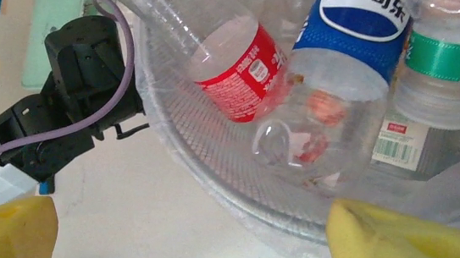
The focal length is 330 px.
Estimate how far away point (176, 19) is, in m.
0.198
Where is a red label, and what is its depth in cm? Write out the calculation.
Pixel: (238, 90)
Edge pixels: (218, 106), (280, 50)
Apparent span = √((280 - 218)² + (106 - 50)²) = 84 px
Real span ≈ 5.4 cm
Distance = focal length · real span / apparent span = 330 · 5.4 / 84 = 21.2 cm
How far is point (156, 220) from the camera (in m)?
0.558
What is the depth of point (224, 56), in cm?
20.1
